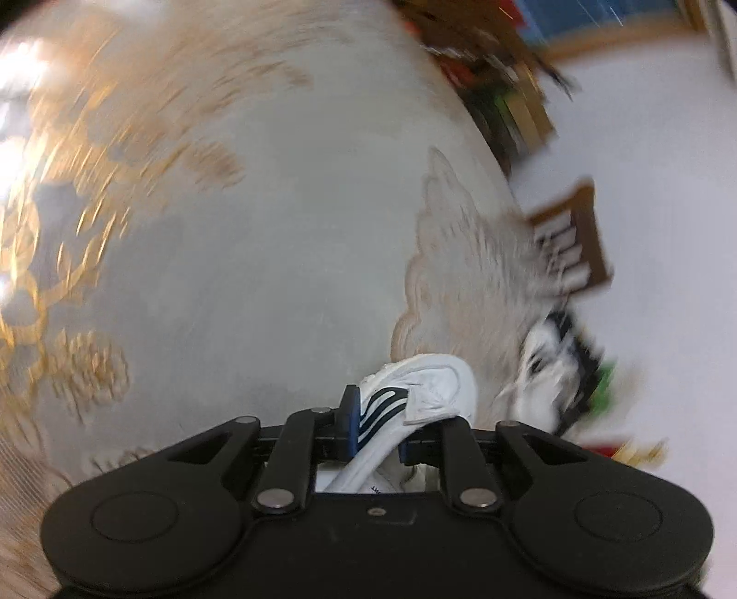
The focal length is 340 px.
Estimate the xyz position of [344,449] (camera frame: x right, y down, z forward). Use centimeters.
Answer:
(-0.9, 3.9, 9.5)

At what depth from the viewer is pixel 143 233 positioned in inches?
4.59

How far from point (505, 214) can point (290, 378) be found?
1.775ft

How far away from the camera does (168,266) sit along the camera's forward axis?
12.5 cm

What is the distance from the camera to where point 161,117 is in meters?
0.122

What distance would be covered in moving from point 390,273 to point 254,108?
15.1cm

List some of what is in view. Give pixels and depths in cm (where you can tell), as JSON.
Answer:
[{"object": "wooden chair", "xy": [576, 240], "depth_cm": 85.6}, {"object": "white sneaker", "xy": [415, 392]}]

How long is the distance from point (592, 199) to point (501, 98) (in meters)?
1.098

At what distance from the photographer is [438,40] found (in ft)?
3.380

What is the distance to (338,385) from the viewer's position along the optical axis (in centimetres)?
19.4

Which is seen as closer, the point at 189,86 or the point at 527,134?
the point at 189,86

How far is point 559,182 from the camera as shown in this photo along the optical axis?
1508 millimetres

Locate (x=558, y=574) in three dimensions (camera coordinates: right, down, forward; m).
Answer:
(0.028, 0.040, 0.037)

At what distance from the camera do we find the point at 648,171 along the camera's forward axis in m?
1.156

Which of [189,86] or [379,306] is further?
[379,306]

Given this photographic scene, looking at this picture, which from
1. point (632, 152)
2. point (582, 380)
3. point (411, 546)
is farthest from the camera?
point (632, 152)

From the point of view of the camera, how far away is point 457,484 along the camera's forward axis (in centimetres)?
6.6

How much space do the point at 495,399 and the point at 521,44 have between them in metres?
1.155
